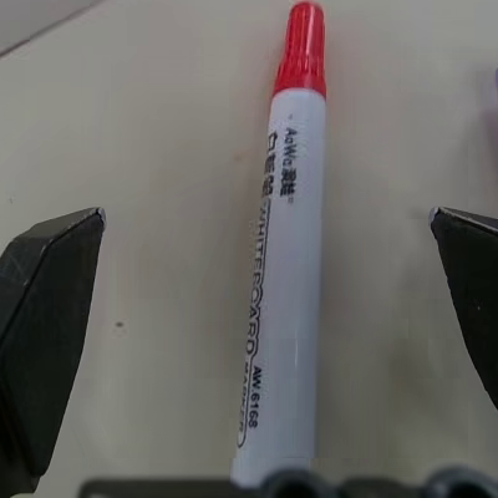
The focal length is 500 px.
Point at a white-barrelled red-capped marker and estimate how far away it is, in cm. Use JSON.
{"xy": [277, 410], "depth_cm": 9.2}
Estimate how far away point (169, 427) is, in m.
0.099
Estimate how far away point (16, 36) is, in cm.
15.4
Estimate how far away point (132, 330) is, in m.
0.107
